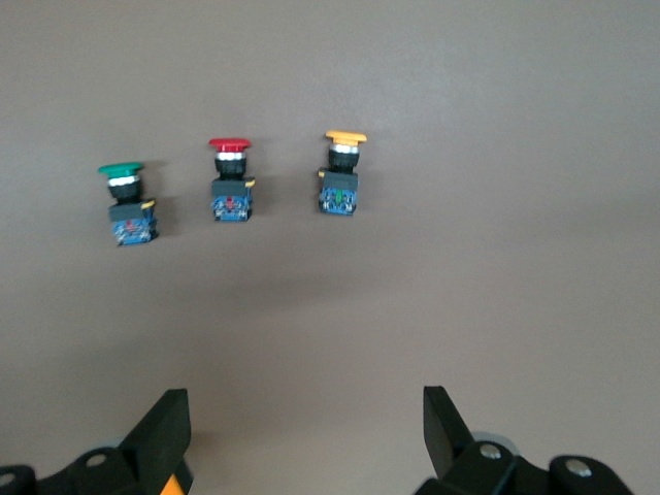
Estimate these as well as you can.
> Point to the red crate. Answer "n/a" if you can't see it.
n/a
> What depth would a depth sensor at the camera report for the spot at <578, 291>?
44.4 cm
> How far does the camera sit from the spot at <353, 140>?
37.5 cm
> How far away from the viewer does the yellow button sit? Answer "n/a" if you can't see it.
38.2 cm
